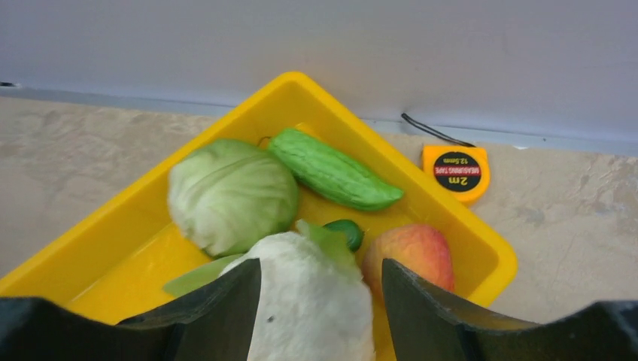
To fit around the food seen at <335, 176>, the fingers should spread 4.0 centimeters.
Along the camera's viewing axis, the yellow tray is 29.1 centimeters out.
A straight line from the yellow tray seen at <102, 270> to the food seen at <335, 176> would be 22.7 centimeters long.
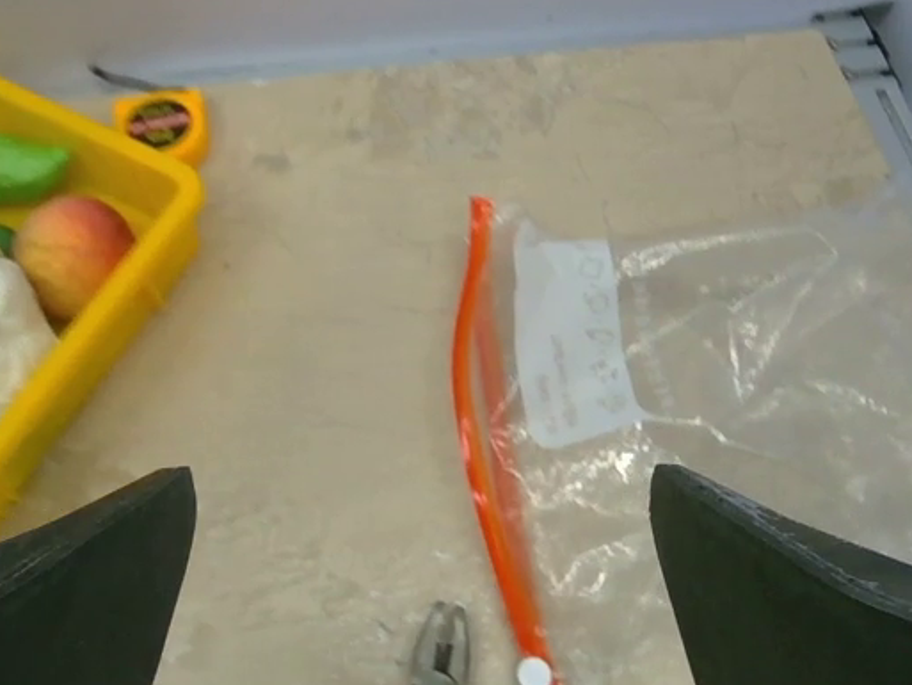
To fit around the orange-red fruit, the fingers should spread 5.0 centimeters.
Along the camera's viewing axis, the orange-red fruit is 39.7 centimeters out.
